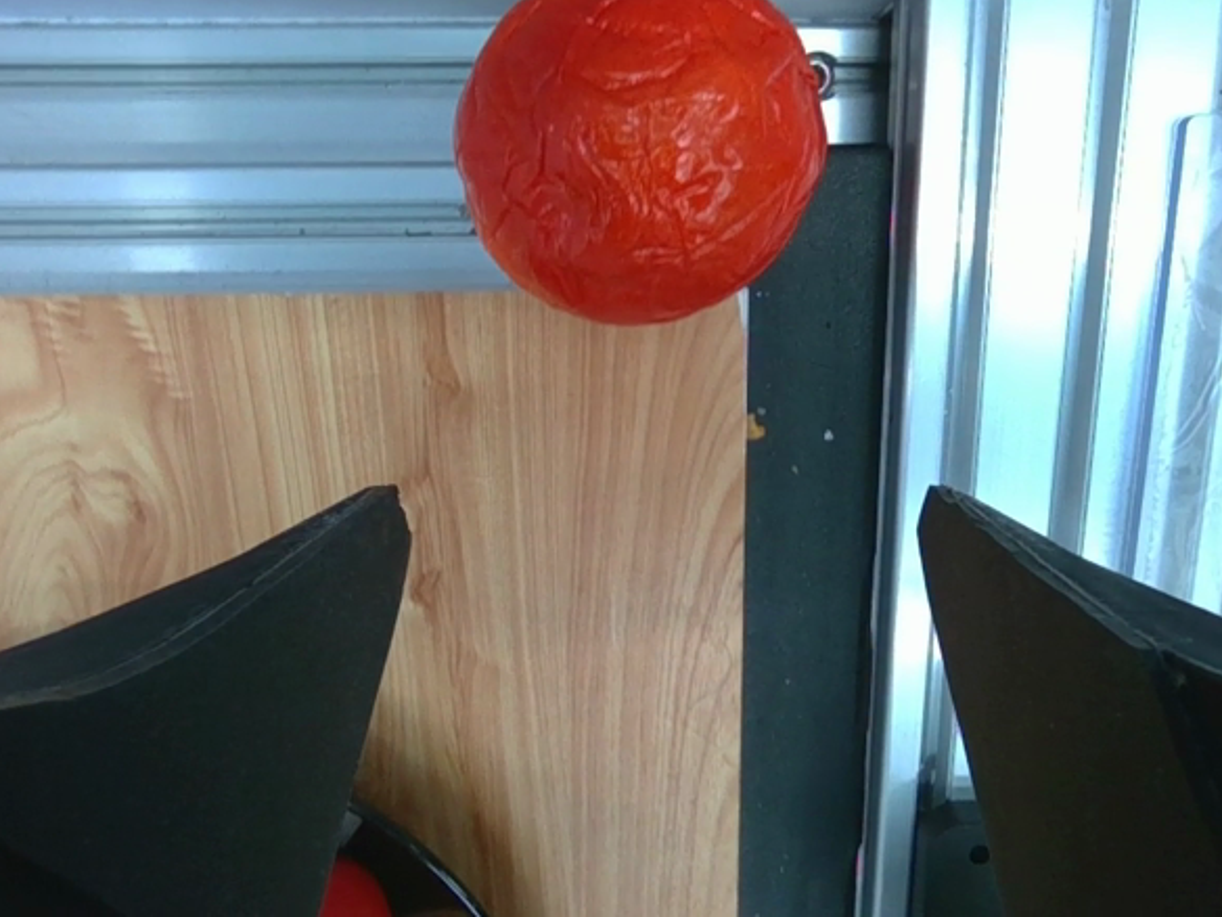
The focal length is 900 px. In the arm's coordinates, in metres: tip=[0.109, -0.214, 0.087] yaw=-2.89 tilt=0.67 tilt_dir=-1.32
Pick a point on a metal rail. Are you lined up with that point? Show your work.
Metal rail: pixel (99, 164)
Where the gripper would land, going straight down: (663, 413)
Offset right in the picture: about -0.148 m
Offset up in the picture: about 0.063 m
Picture right, in the arm's axes = (cos(yaw), sin(yaw)) = (cos(-2.89), sin(-2.89)) = (-0.969, -0.249)
Picture up, in the arm's axes = (-sin(yaw), cos(yaw)) = (0.249, -0.969)
Move = offset right * picture right + offset up * picture up = -0.148 * (-0.969, -0.249) + 0.063 * (0.249, -0.969) = (0.159, -0.024) m
Target = tip + move = (0.109, -0.214) + (0.159, -0.024) = (0.268, -0.238) m
Length of the move = sqrt(0.159^2 + (-0.024)^2) = 0.161 m
Lined up (within 0.02 m)? 0.161 >= 0.02, so no
